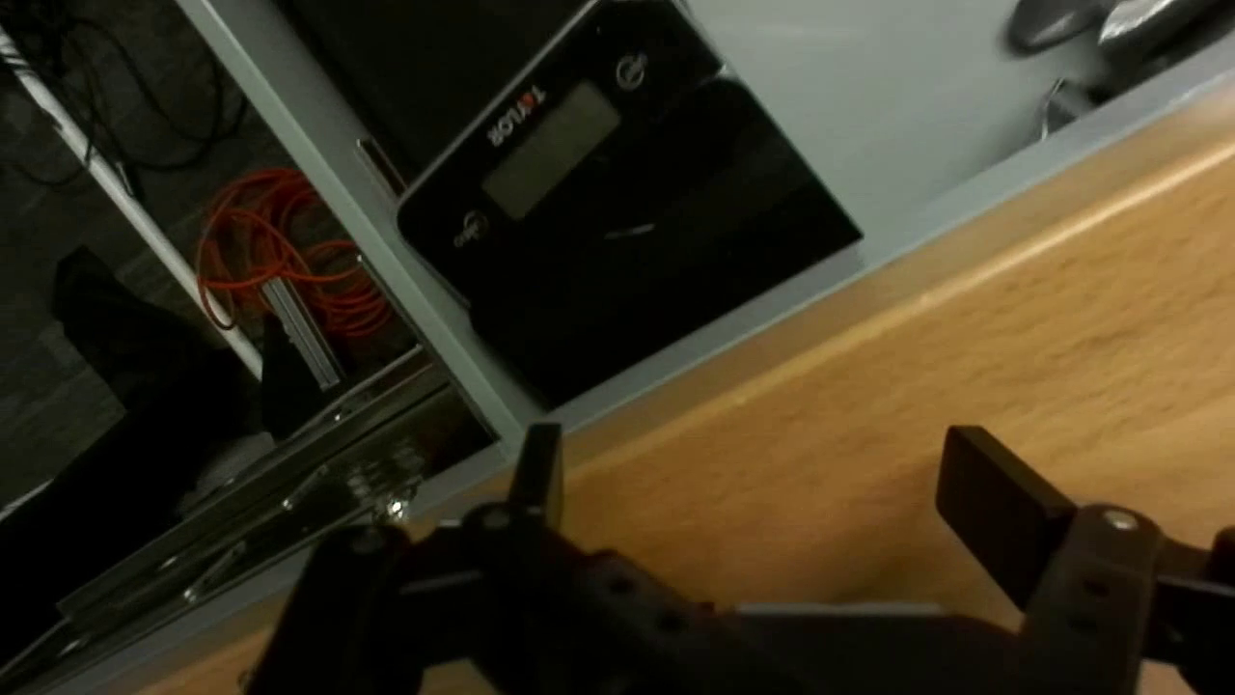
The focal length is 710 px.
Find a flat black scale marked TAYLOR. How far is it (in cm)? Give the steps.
Pixel: (617, 192)
Edges: (471, 322), (755, 99)
Span in pixels = sqrt((755 - 471)^2 + (322 - 99)^2) = 361 px
Real span ≈ 15.1 cm
Depth = focal length * real span / span in pixels = 710 * 15.1 / 361 = 29.7 cm
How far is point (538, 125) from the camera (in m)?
0.284
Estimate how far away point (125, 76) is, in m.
1.149
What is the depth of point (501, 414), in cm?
31.4
